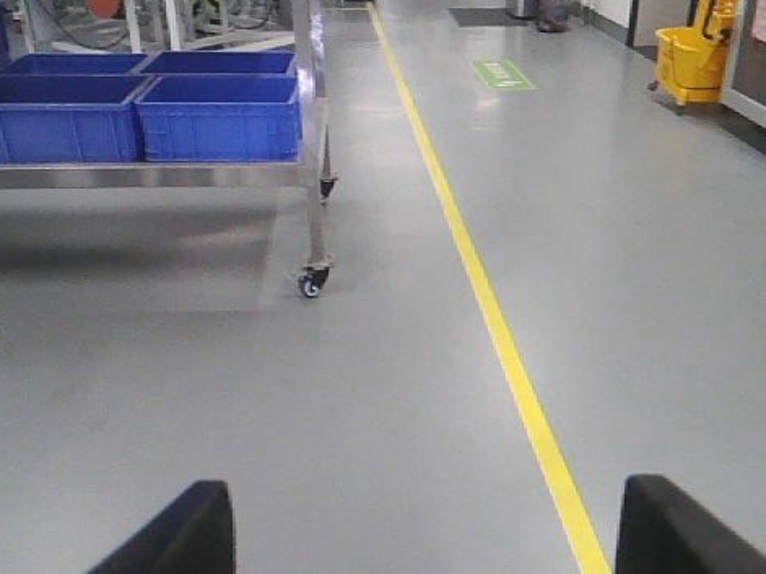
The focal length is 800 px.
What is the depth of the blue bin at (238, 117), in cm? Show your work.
Actual span ≈ 40.7 cm
Edges: (140, 117), (300, 117)
Apparent span = 300 - 140 = 160 px
Depth = focal length × actual span / apparent span = 800 × 40.7 / 160 = 203.5 cm
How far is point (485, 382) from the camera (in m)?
1.952
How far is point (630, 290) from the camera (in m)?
2.398
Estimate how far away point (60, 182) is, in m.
2.080
